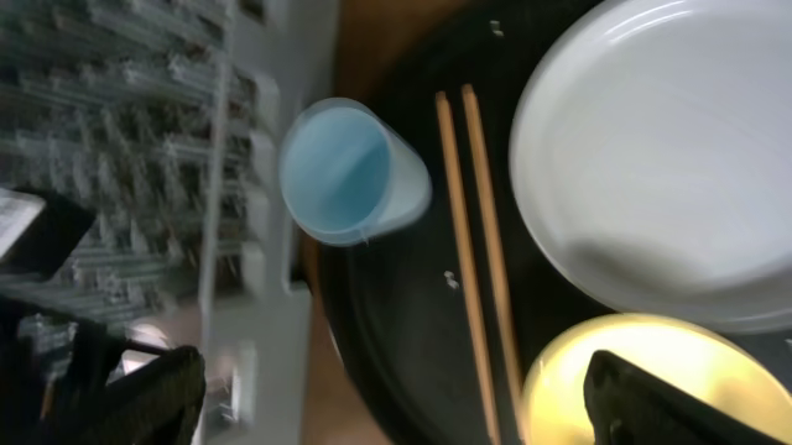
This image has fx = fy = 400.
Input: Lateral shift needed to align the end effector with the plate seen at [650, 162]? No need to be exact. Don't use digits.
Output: Fifteen centimetres right.
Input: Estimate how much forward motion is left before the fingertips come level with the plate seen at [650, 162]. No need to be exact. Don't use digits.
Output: Sixteen centimetres.
